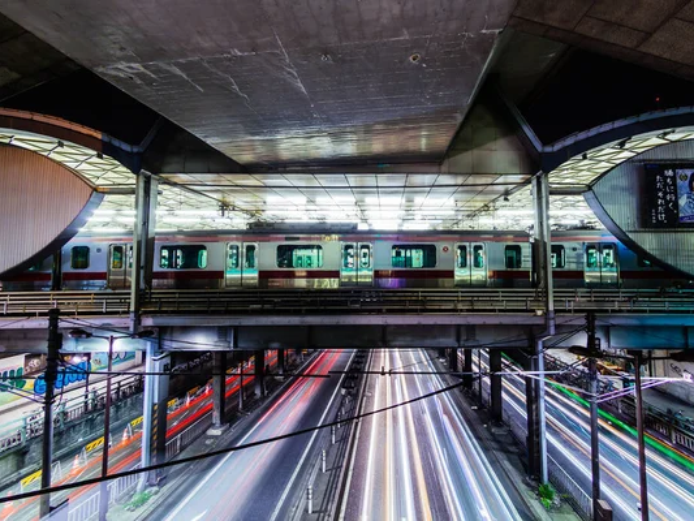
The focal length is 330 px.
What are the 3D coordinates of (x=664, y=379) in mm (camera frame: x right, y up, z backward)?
(6996, -2619, -7124)

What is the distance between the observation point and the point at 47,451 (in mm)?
9216

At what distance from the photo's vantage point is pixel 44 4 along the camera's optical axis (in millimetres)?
6615

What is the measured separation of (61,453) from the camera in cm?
1732

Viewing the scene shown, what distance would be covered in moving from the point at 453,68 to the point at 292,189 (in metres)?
12.3

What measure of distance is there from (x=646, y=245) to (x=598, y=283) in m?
2.91

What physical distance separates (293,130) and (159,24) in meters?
5.89

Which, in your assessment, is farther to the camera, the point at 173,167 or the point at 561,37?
the point at 173,167

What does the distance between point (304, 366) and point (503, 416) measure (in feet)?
71.3

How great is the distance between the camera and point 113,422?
70.1ft

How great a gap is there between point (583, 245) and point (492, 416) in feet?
38.0

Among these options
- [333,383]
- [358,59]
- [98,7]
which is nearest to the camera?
[98,7]

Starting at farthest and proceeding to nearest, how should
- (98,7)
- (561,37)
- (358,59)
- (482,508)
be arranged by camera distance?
(482,508), (358,59), (98,7), (561,37)

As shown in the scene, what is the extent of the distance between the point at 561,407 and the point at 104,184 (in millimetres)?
34518

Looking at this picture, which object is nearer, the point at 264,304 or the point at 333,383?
the point at 264,304

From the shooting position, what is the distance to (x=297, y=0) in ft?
21.7

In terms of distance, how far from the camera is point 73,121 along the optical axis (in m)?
14.6

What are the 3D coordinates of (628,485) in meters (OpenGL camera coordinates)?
(12.32, -9.82, -14.22)

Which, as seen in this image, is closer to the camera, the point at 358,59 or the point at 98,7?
the point at 98,7

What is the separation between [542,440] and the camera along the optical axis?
1410cm

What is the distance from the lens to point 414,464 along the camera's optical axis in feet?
52.3

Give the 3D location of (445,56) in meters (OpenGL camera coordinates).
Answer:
(2.58, 5.27, -8.56)

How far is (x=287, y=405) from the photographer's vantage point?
78.9 ft
